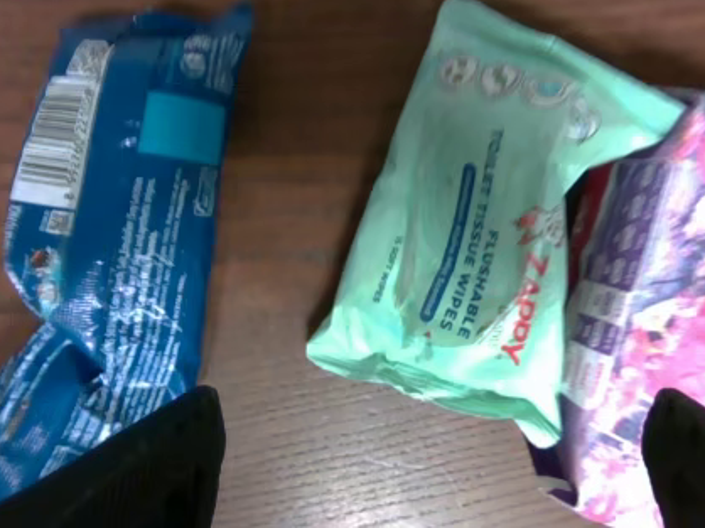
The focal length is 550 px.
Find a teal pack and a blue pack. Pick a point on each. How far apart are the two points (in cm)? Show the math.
Teal pack: pixel (444, 328), depth: about 16.0 cm
Blue pack: pixel (117, 176), depth: about 14.3 cm
Difference in the image plane: about 9.6 cm
Depth difference = 16.0 - 14.3 = 1.7 cm
Straight-line distance = sqrt(difference in the image plane^2 + depth difference^2) = sqrt(9.6^2 + 1.7^2) = 9.7 cm
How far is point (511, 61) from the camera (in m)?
0.171
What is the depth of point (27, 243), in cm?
13.7
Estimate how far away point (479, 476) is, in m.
0.196
